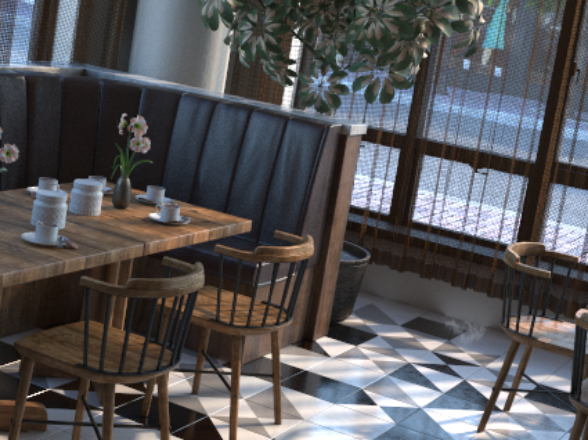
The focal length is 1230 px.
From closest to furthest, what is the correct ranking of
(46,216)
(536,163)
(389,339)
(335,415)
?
(46,216)
(335,415)
(389,339)
(536,163)

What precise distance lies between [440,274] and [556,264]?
0.69 m

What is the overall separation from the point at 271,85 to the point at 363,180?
0.83m

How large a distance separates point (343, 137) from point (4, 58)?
1.85 m

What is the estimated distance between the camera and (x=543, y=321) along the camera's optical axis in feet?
18.7

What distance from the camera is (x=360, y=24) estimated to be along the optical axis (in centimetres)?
606

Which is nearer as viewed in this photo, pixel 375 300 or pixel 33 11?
pixel 33 11

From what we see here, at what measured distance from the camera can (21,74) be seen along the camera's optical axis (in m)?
6.21

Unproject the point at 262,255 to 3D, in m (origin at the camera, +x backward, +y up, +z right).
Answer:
(-4.69, -0.13, -0.12)

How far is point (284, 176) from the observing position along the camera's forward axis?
6.14 m

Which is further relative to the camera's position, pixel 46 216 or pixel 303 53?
pixel 303 53

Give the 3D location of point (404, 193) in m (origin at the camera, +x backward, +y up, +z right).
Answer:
(-7.27, 0.16, 0.65)

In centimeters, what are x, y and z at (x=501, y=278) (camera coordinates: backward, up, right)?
(-724, -34, 121)

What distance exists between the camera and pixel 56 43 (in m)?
6.87

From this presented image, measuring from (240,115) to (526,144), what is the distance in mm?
1707

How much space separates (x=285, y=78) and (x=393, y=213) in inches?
42.7

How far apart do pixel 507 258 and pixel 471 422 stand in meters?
0.79

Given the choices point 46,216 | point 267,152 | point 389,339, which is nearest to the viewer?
point 46,216

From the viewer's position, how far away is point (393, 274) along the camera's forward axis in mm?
7546

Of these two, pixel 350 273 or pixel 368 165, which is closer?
pixel 350 273

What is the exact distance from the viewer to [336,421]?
5.35 meters

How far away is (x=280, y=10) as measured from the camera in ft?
20.9

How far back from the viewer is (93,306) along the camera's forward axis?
5261 millimetres
